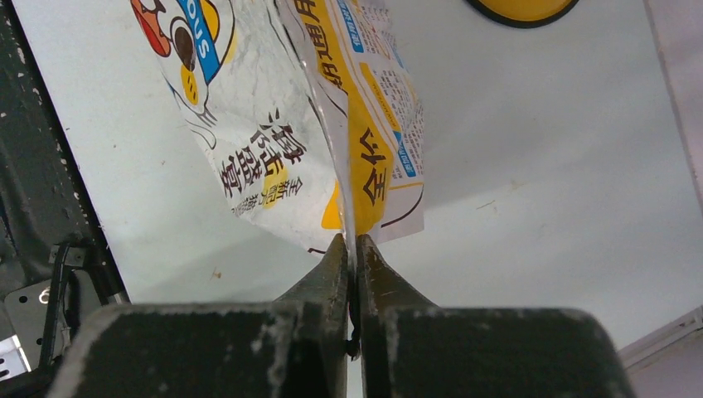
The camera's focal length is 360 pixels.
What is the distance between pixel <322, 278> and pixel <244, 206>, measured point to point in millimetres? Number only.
122

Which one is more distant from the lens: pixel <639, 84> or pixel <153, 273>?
pixel <639, 84>

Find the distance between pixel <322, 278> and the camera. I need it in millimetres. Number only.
97

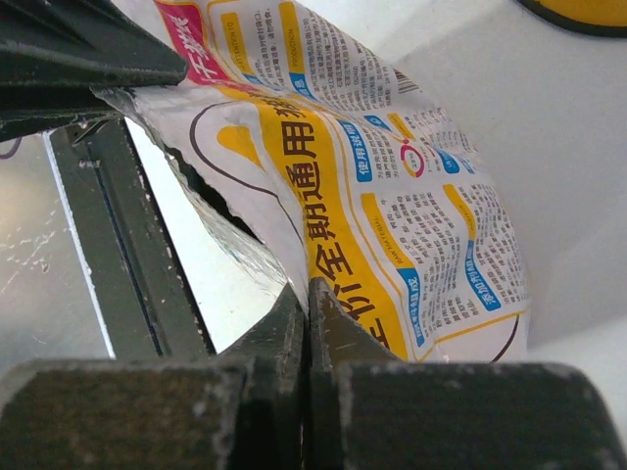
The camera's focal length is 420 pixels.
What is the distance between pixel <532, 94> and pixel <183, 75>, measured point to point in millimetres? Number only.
320

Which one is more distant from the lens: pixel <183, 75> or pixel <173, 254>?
pixel <173, 254>

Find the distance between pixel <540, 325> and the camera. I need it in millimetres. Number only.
338

